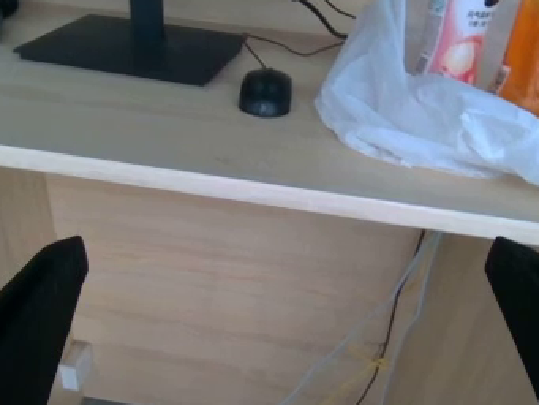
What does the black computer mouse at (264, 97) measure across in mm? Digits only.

50

